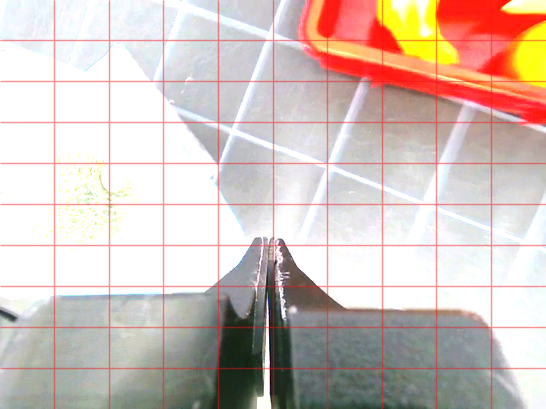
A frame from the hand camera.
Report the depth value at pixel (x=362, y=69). 31 centimeters
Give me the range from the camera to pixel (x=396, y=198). 34 centimeters
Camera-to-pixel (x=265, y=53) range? 35 centimeters
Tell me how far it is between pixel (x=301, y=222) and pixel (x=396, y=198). 10 centimeters
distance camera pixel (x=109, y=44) 37 centimeters
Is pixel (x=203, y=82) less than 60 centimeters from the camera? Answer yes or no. yes
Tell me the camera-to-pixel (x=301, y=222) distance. 35 centimeters
